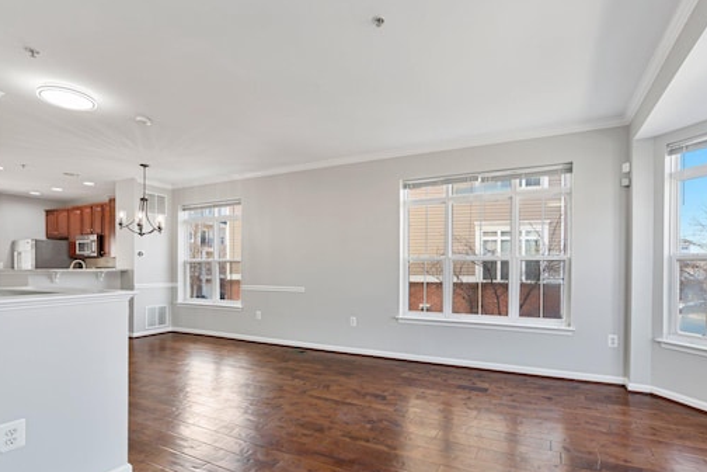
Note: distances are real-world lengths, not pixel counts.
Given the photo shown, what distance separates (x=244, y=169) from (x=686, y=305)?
18.1 ft

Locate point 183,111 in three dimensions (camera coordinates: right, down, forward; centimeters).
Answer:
(-153, -113, 351)

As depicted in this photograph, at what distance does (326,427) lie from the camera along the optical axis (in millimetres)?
2667

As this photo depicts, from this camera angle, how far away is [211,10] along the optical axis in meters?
2.09

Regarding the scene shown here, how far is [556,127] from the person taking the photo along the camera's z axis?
358cm

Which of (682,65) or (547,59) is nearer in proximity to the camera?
(682,65)

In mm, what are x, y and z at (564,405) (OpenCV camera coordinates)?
(1807, 1444, 2898)

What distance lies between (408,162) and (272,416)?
10.3ft

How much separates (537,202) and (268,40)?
10.1 ft

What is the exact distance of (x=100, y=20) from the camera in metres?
2.21

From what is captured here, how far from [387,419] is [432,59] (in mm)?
2661

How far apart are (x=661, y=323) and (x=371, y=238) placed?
3148mm

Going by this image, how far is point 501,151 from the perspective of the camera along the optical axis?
394cm

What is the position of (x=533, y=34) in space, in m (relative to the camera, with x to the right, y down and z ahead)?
(1.10, -1.22, 2.15)

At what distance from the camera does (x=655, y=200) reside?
311cm

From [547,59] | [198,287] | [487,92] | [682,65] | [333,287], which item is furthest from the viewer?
[198,287]

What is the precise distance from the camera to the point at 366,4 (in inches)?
77.9

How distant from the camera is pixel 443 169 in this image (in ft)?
14.1

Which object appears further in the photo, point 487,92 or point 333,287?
point 333,287

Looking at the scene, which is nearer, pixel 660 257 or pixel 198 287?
pixel 660 257

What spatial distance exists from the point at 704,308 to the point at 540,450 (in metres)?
2.01

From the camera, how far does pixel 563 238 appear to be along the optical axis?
3.69m

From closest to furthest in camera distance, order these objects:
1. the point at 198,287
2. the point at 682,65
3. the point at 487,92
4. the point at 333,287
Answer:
the point at 682,65, the point at 487,92, the point at 333,287, the point at 198,287
